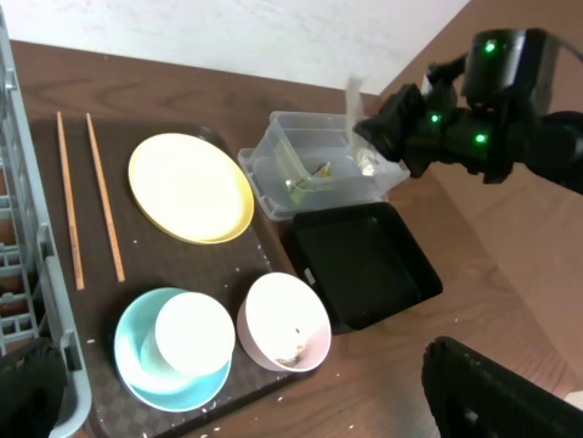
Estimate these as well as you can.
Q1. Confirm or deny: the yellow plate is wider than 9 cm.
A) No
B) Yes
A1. B)

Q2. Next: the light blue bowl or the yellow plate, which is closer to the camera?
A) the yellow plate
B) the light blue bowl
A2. B)

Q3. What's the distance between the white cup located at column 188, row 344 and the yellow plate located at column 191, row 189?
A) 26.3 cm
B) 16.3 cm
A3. A)

